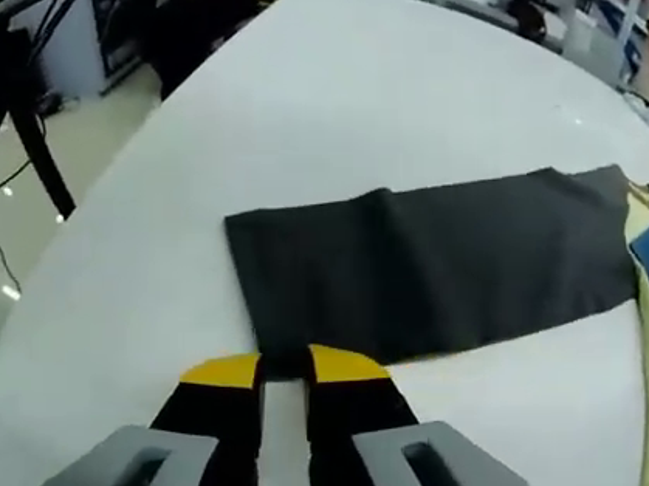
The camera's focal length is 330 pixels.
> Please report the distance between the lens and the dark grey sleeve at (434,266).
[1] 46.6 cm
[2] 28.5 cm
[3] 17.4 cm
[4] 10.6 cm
3
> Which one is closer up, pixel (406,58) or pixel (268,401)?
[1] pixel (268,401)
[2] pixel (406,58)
1
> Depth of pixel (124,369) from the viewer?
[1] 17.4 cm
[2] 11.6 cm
2
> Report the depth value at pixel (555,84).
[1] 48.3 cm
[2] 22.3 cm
1
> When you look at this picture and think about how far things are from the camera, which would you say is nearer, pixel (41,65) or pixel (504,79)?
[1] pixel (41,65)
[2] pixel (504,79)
2
